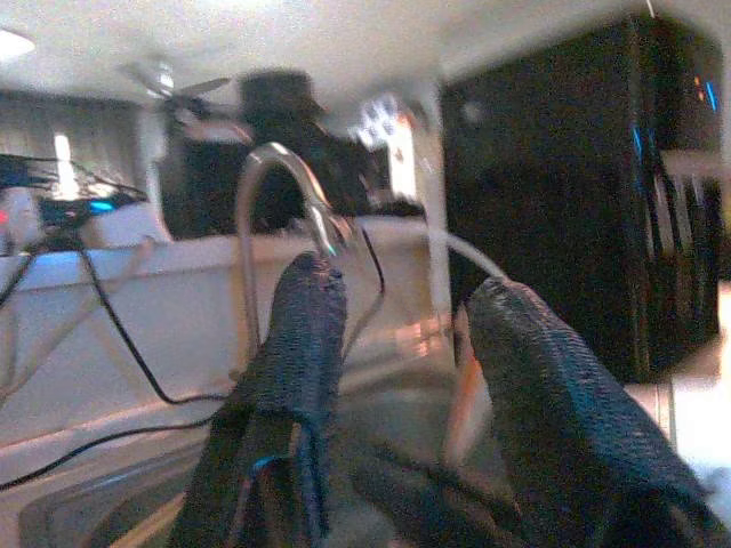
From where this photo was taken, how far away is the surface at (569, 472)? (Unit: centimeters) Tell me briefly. Roughly 6.3cm from the viewpoint.
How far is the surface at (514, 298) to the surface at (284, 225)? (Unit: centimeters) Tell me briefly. Best guess: 61.1cm.
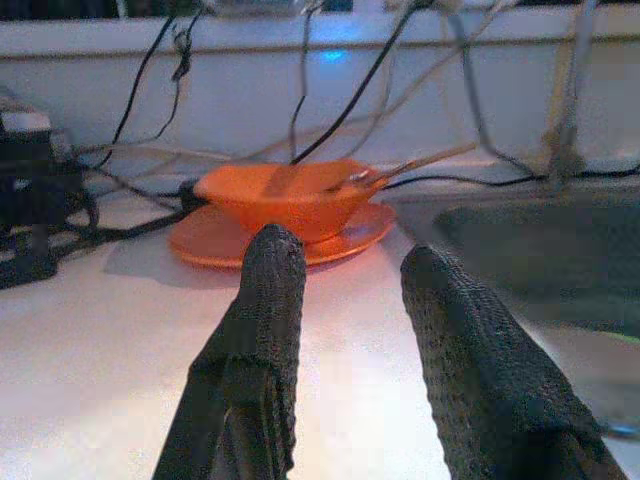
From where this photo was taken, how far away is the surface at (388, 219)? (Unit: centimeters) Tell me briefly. Roughly 41.3cm from the viewpoint.
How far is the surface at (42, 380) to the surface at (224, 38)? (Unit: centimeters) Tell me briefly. Best guess: 44.5cm.
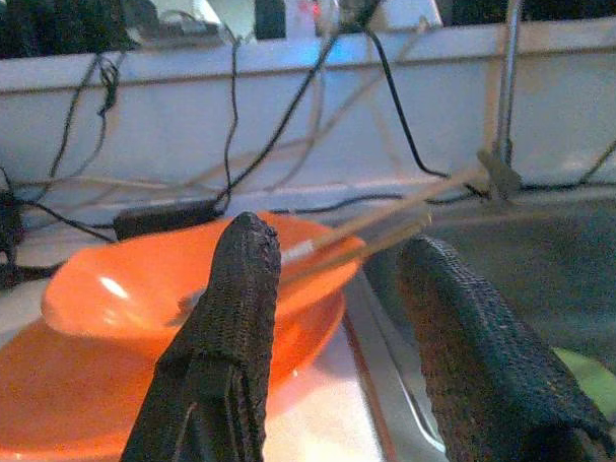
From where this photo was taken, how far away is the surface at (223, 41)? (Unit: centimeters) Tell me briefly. Roughly 51.1cm from the viewpoint.
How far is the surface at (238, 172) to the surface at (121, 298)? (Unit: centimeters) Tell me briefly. Best guess: 31.7cm.
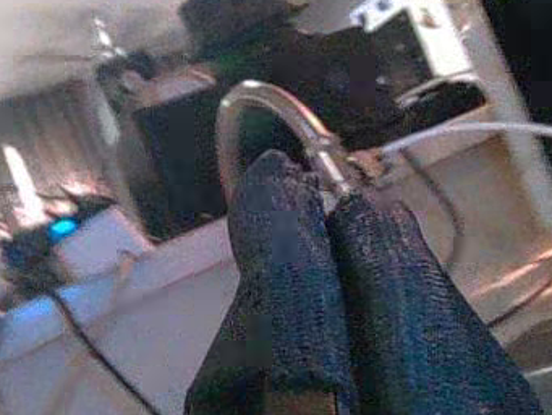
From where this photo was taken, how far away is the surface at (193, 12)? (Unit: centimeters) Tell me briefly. Roughly 85.8cm from the viewpoint.
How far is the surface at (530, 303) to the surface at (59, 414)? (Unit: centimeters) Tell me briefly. Best guess: 52.0cm.
